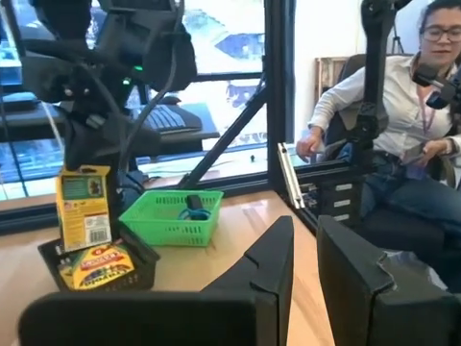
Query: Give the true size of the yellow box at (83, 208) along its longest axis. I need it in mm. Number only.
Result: 113
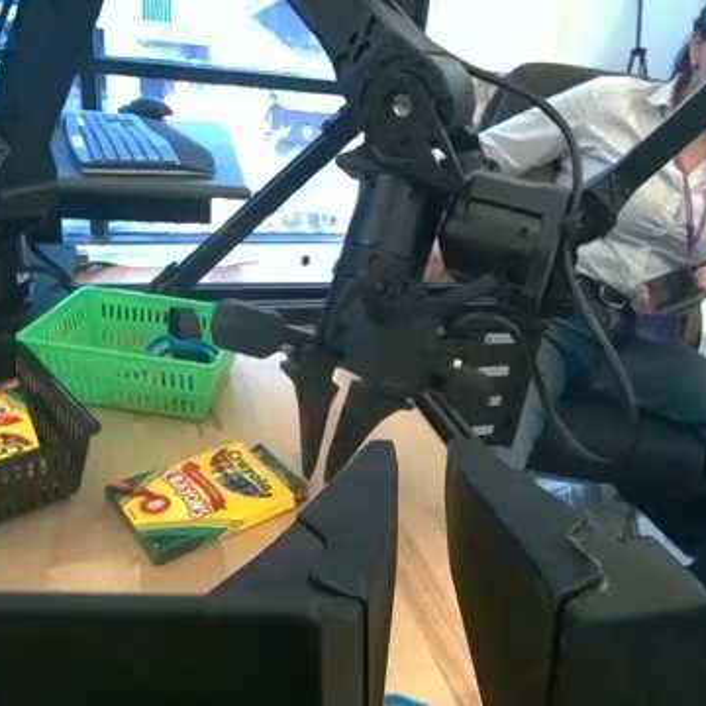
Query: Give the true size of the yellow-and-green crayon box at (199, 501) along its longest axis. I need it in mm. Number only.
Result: 112
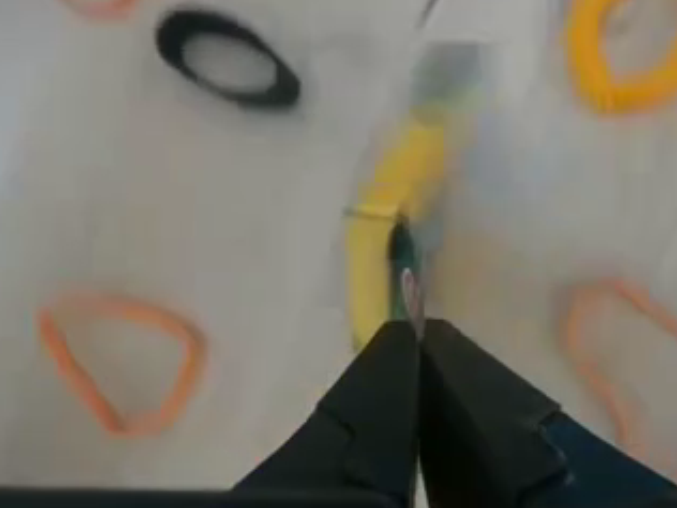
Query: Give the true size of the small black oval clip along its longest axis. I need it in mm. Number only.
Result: 59
